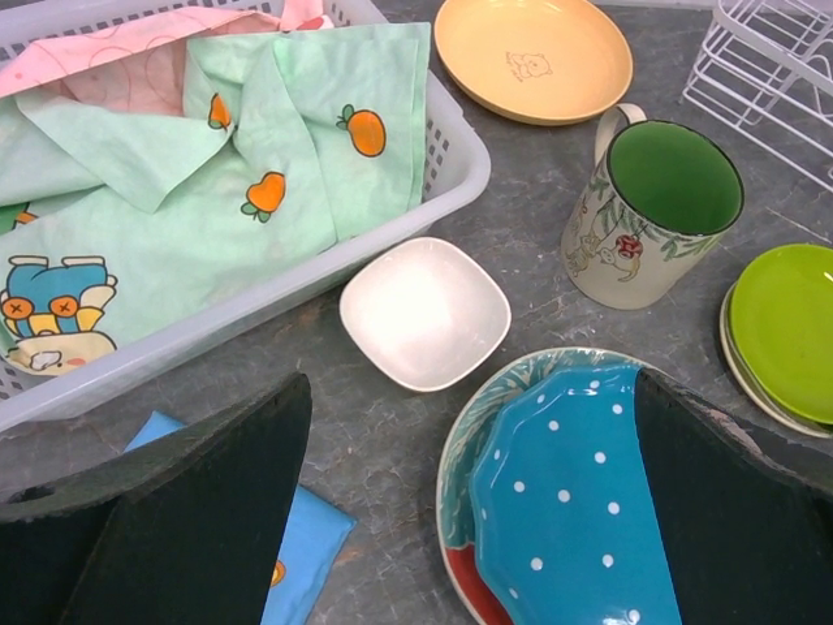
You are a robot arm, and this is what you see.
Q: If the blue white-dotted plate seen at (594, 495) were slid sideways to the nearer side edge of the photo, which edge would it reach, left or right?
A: right
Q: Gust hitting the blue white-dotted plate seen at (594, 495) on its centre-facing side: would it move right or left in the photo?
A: right
